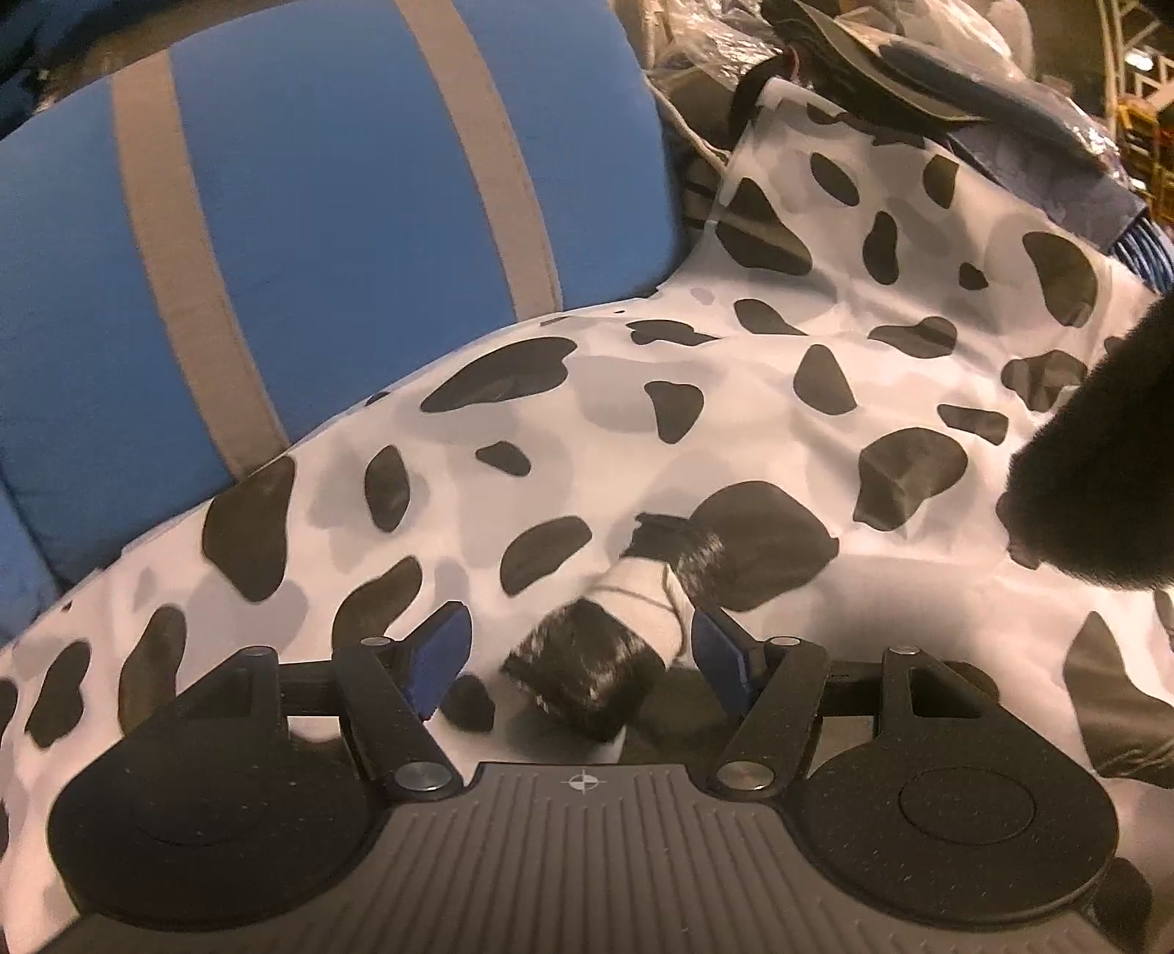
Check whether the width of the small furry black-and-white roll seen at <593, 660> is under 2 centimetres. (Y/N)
N
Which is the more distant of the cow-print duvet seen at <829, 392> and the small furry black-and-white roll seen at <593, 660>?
The cow-print duvet
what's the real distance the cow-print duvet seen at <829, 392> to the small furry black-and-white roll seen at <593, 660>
About 0.22 metres
